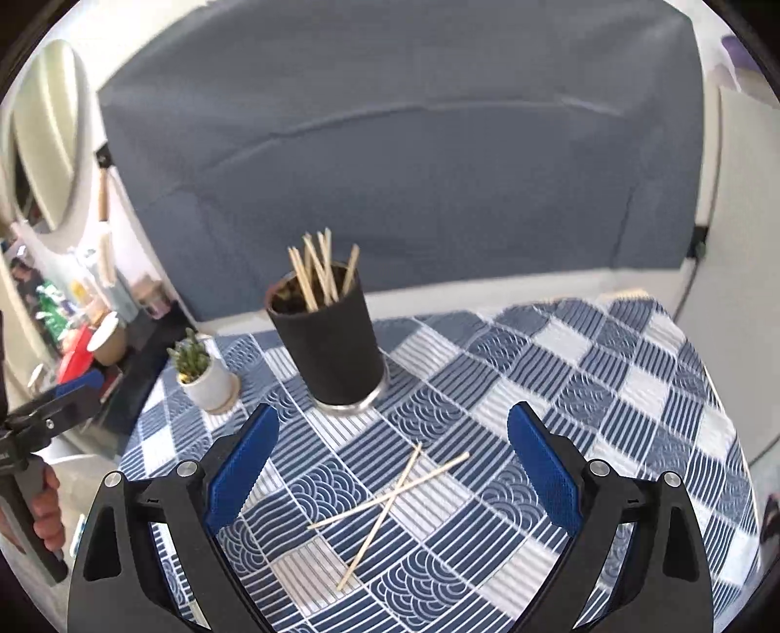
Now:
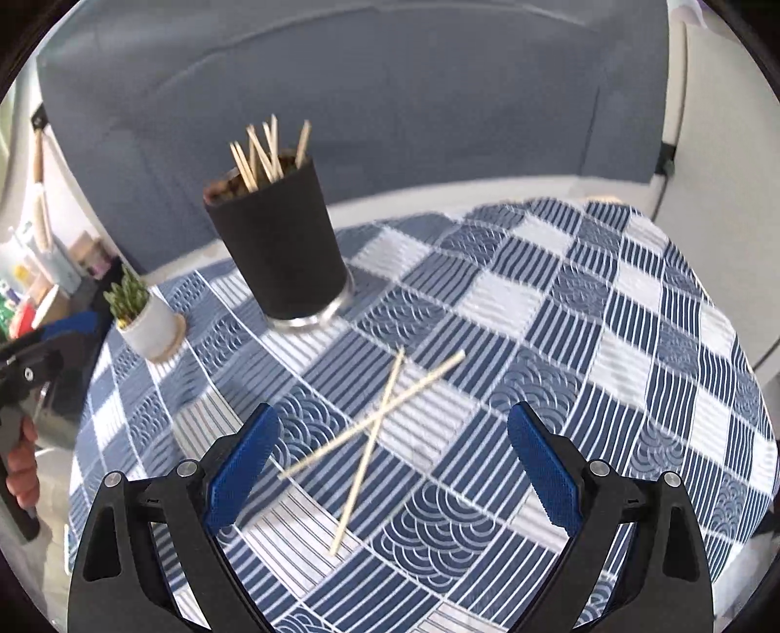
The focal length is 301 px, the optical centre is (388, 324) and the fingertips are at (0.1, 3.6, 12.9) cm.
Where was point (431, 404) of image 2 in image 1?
[435, 491]
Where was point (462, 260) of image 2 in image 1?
[485, 365]
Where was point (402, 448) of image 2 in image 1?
[407, 521]
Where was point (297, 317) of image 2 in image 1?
[338, 404]
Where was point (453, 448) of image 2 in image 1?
[446, 526]
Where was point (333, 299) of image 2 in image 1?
[370, 392]
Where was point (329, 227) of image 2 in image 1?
[370, 333]
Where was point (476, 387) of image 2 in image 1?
[473, 482]
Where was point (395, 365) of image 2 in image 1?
[413, 456]
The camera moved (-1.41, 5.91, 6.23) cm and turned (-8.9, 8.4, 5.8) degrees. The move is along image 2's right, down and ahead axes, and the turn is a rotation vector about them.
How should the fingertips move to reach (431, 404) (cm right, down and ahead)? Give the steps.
In image 1: (435, 491)
Lens distortion: too large to triangulate
Estimated depth ≈ 24.5 cm
Right of the camera ≈ 3.6 cm
Down from the camera ≈ 6.7 cm
From the fingertips = (right, down, depth) − fingertips = (3.6, 6.7, 24.5) − (0.1, 3.6, 12.9) = (3.5, 3.1, 11.6) cm
Between the fingers? no
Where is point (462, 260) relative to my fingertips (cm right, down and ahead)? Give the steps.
In image 1: (485, 365)
Lens distortion: too large to triangulate
Estimated depth ≈ 34.5 cm
Right of the camera ≈ 8.8 cm
Down from the camera ≈ -7.6 cm
From the fingertips = (right, down, depth) − fingertips = (8.8, -7.6, 34.5) − (0.1, 3.6, 12.9) = (8.7, -11.2, 21.6) cm
Between the fingers? no
